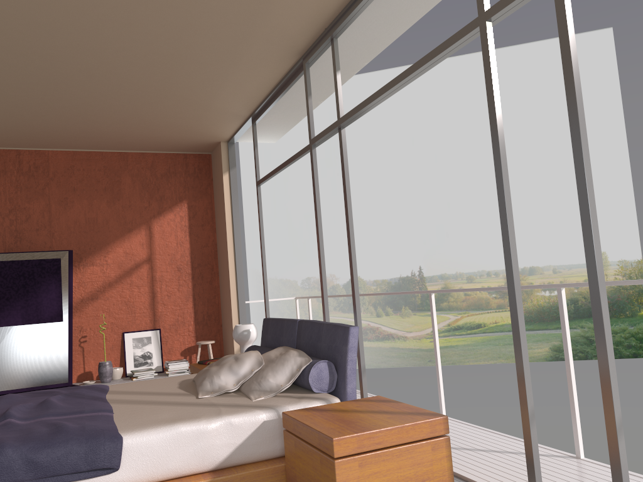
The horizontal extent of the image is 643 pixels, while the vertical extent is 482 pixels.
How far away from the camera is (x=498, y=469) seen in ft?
10.3

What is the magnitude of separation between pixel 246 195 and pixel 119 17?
71.4 ft

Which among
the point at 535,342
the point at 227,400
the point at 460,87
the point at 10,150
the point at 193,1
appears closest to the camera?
the point at 227,400

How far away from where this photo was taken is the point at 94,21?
3911 mm

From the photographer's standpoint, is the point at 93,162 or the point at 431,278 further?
the point at 431,278

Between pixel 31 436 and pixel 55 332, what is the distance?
13.6 ft

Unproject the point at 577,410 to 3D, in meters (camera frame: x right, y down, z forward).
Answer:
(1.48, 0.98, 3.23)

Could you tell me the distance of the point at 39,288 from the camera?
6319mm

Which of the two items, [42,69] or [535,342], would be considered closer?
[42,69]

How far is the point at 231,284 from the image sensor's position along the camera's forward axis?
7028 millimetres

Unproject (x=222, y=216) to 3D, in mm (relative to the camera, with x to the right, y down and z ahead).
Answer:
(-1287, -315, 7247)

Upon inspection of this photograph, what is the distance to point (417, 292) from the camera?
468 cm

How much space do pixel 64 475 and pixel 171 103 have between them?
13.3 ft

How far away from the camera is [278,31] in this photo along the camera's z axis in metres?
4.28

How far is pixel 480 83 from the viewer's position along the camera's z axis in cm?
2289

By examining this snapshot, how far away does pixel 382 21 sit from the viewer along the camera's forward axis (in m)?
4.26

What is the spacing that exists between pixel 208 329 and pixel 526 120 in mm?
18737

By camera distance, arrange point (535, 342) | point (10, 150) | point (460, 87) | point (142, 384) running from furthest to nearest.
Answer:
1. point (460, 87)
2. point (535, 342)
3. point (10, 150)
4. point (142, 384)

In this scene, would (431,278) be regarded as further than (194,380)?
Yes

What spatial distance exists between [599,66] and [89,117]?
21.3m

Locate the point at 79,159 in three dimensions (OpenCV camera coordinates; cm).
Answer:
(-306, -103, 703)

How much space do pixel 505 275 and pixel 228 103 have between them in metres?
18.6

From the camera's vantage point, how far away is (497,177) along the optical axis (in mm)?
2626
